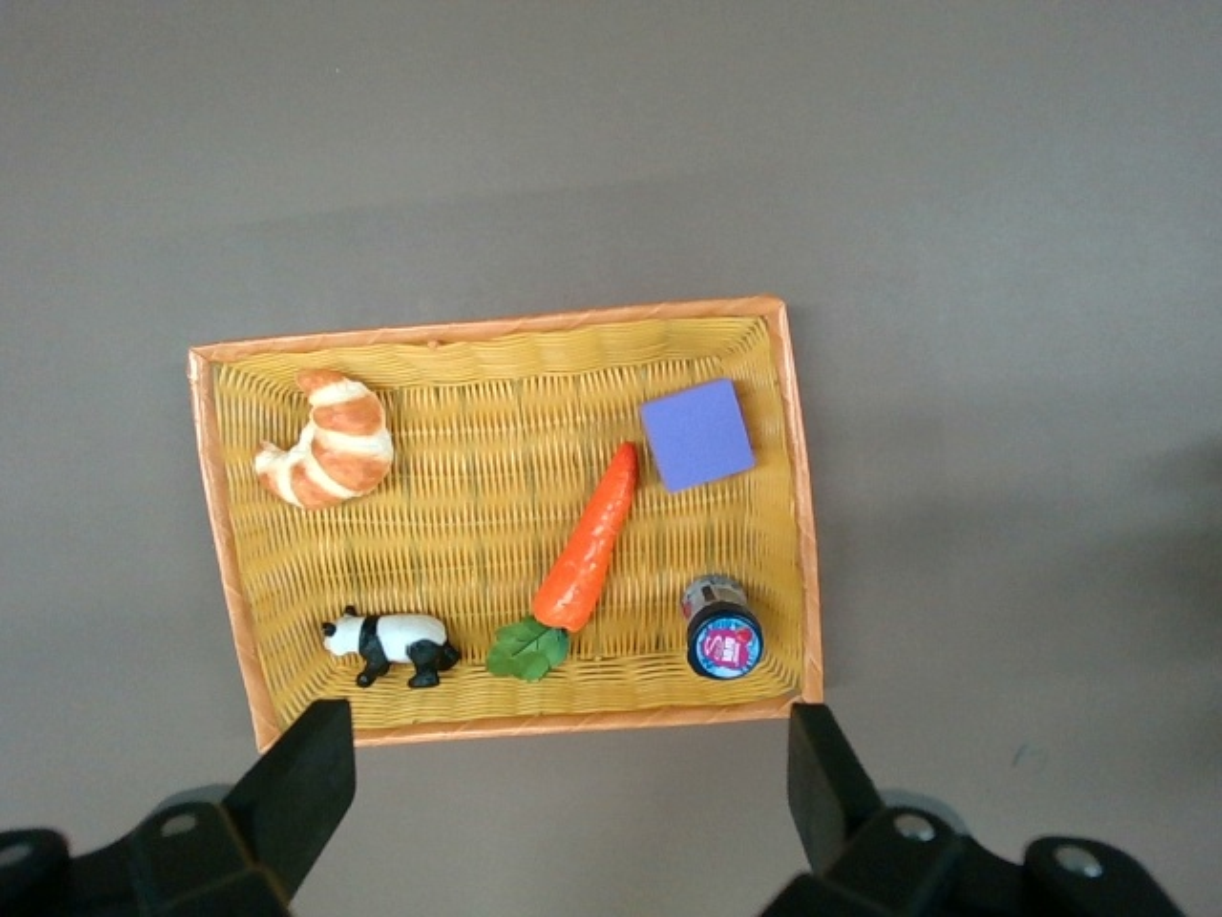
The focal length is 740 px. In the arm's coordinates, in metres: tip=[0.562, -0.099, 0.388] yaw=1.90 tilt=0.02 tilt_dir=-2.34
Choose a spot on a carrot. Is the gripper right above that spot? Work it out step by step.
Carrot: pixel (566, 600)
Where the gripper would land: (607, 517)
Error right in the picture ≈ -0.030 m
Error up in the picture ≈ -0.057 m
Picture right, in the arm's axes = (cos(yaw), sin(yaw)) = (cos(1.90), sin(1.90)) = (-0.323, 0.946)
Picture up, in the arm's axes = (-sin(yaw), cos(yaw)) = (-0.946, -0.323)
Move = error right × picture right + error up × picture up = -0.030 × (-0.323, 0.946) + (-0.057) × (-0.946, -0.323) = (0.064, -0.010) m
Target = tip + move = (0.562, -0.099) + (0.064, -0.010) = (0.626, -0.109) m
Distance to move = √(0.064² + (-0.010)²) = 0.065 m
Lined up (within 0.02 m)? 0.065 ≥ 0.02, so no
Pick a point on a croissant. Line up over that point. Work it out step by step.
Croissant: pixel (340, 457)
Where the gripper would land: (607, 517)
Error right in the picture ≈ -0.180 m
Error up in the picture ≈ 0.048 m
Picture right, in the arm's axes = (cos(yaw), sin(yaw)) = (cos(1.90), sin(1.90)) = (-0.323, 0.946)
Picture up, in the arm's axes = (-sin(yaw), cos(yaw)) = (-0.946, -0.323)
Move = error right × picture right + error up × picture up = -0.180 × (-0.323, 0.946) + 0.048 × (-0.946, -0.323) = (0.013, -0.186) m
Target = tip + move = (0.562, -0.099) + (0.013, -0.186) = (0.575, -0.285) m
Distance to move = √(0.013² + (-0.186)²) = 0.186 m
Already lined up (within 0.02 m)? 0.186 ≥ 0.02, so no
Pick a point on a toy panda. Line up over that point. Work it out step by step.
Toy panda: pixel (392, 639)
Where the gripper would land: (607, 517)
Error right in the picture ≈ -0.158 m
Error up in the picture ≈ -0.086 m
Picture right, in the arm's axes = (cos(yaw), sin(yaw)) = (cos(1.90), sin(1.90)) = (-0.323, 0.946)
Picture up, in the arm's axes = (-sin(yaw), cos(yaw)) = (-0.946, -0.323)
Move = error right × picture right + error up × picture up = -0.158 × (-0.323, 0.946) + (-0.086) × (-0.946, -0.323) = (0.132, -0.122) m
Target = tip + move = (0.562, -0.099) + (0.132, -0.122) = (0.694, -0.221) m
Distance to move = √(0.132² + (-0.122)²) = 0.180 m
Already lined up (within 0.02 m)? 0.180 ≥ 0.02, so no
